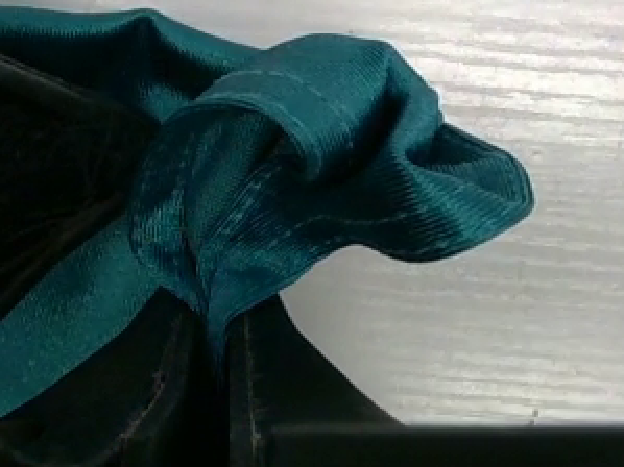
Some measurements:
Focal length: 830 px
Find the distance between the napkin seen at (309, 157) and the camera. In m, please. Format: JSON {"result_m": 0.109}
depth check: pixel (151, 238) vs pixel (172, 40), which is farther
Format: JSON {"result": "pixel (172, 40)"}
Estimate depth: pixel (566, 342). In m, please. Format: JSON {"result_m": 0.168}
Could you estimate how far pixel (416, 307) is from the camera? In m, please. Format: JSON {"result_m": 0.165}
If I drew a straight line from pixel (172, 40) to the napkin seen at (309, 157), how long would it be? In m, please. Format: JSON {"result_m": 0.051}
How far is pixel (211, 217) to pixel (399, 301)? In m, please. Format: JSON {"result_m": 0.058}
